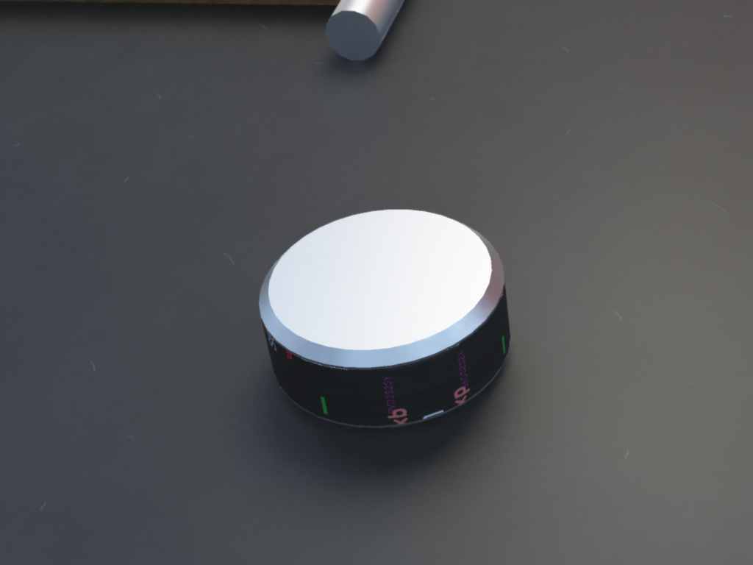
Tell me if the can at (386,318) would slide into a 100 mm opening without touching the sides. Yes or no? Yes.
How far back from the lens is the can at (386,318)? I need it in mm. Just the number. 476
